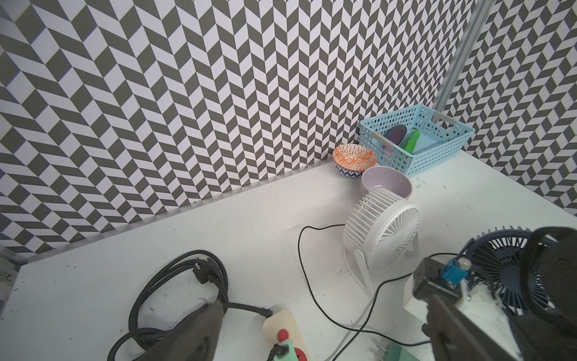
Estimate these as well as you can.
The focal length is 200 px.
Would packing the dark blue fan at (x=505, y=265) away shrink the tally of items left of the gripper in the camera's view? No.
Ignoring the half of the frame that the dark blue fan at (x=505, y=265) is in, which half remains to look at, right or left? Left.
